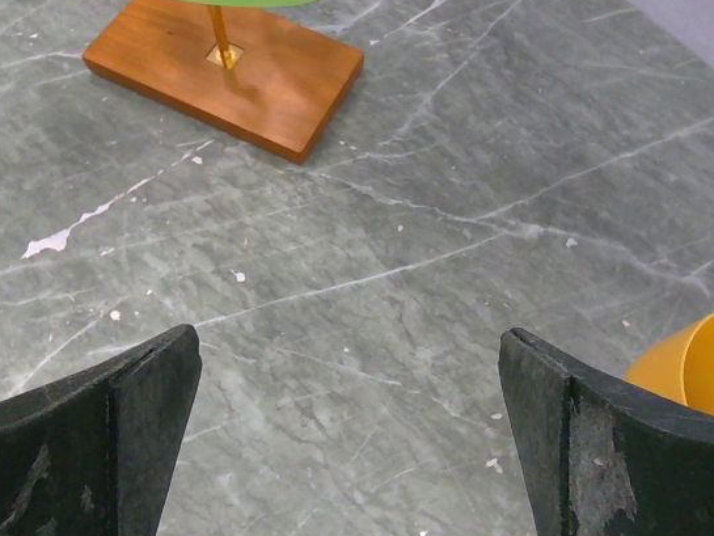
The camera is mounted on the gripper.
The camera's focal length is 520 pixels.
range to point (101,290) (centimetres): 38.8
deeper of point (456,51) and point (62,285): point (456,51)
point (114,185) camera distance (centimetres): 42.1
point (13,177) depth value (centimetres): 42.0
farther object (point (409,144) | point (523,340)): point (409,144)
